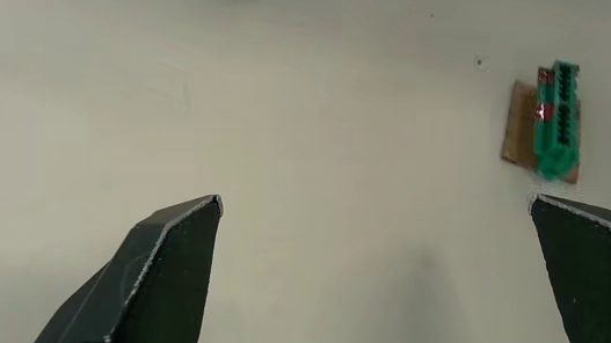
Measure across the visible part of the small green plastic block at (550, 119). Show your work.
True span ≈ 1.3 cm
Opposite edges: (536, 119), (576, 119)
Apparent span = 576 − 536 = 40 px
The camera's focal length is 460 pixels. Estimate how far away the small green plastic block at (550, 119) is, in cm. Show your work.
Distance from the camera = focal length × true span ÷ apparent span = 460 × 1.3 ÷ 40 = 14.9 cm
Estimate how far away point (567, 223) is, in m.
0.09
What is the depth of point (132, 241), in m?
0.07
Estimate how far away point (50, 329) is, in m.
0.06
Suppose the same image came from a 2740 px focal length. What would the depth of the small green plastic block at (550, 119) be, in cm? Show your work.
Distance from the camera = focal length × true span ÷ apparent span = 2740 × 1.3 ÷ 40 = 89.0 cm
